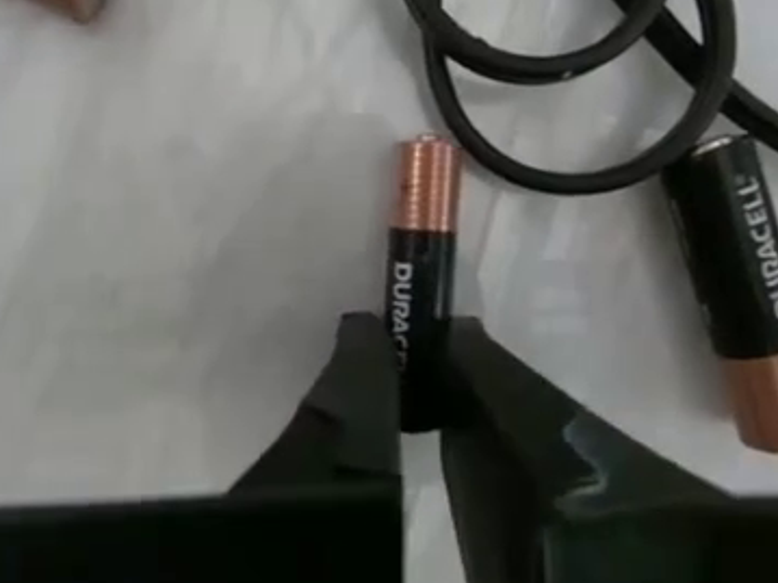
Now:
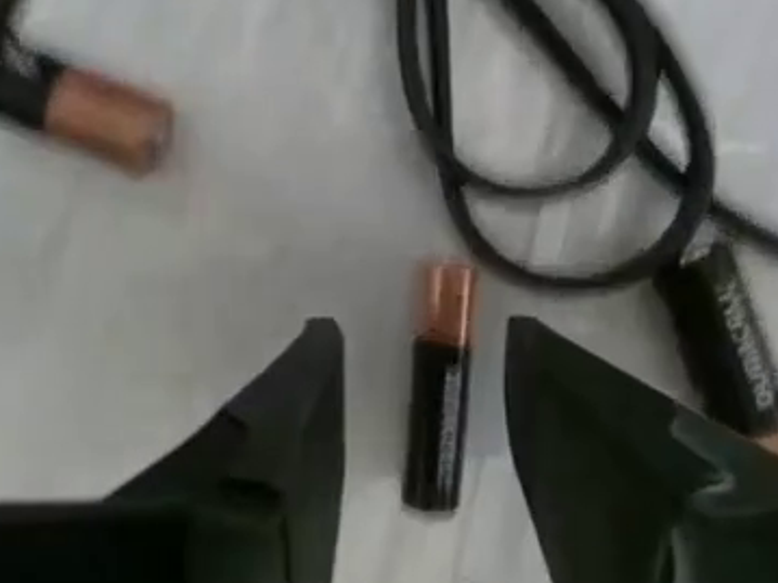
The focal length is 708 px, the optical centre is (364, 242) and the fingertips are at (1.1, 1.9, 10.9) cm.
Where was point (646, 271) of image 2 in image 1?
[652, 169]
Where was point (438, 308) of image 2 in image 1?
[417, 197]
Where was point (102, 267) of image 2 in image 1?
[29, 140]
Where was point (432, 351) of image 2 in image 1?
[410, 242]
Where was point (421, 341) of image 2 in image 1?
[397, 232]
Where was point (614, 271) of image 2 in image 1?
[614, 170]
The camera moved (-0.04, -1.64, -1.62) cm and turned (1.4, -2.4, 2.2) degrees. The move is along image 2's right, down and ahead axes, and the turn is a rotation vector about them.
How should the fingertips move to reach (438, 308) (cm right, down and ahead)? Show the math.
Match in image 1: (417, 197)
Lens distortion: small
Corrected for the turn = (417, 197) rotated by (-1.4, 2.4, -2.2) degrees = (445, 212)
Parallax in y = 212 - 308 = -96 px
Pixels from centre = 212 - 242 = -30 px
Depth = (focal length * move down - pixels from centre * move ahead) / parallax = (708 * (-1.64) - (-30) * (-1.62)) / (-96) = (-1161.12 - 48.6) / (-96) = -1209.72 / (-96) = 12.6 cm
Right of the camera = (x - centre x) * depth / focal length = (438 - 364) * 12.6 / 708 = 1.3 cm
Down from the camera = (y - centre y) * depth / focal length = (308 - 242) * 12.6 / 708 = 1.2 cm
Offset = (right, down, depth) - fingertips = (1.3, 1.2, 12.6) - (1.1, 1.9, 10.9) = (0.2, -0.7, 1.7) cm
Between the fingers? no
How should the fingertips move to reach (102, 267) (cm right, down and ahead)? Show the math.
Match in image 1: (29, 140)
Lens distortion: small
Corrected for the turn = (29, 140) rotated by (-1.4, 2.4, -2.2) degrees = (62, 171)
Parallax in y = 171 - 267 = -96 px
Pixels from centre = 171 - 242 = -71 px
Depth = (focal length * move down - pixels from centre * move ahead) / parallax = (708 * (-1.64) - (-71) * (-1.62)) / (-96) = (-1161.12 - 115.02) / (-96) = -1276.14 / (-96) = 13.3 cm
Right of the camera = (x - centre x) * depth / focal length = (102 - 364) * 13.3 / 708 = -4.9 cm
Down from the camera = (y - centre y) * depth / focal length = (267 - 242) * 13.3 / 708 = 0.5 cm
Offset = (right, down, depth) - fingertips = (-4.9, 0.5, 13.3) - (1.1, 1.9, 10.9) = (-6.0, -1.4, 2.4) cm
Between the fingers? no
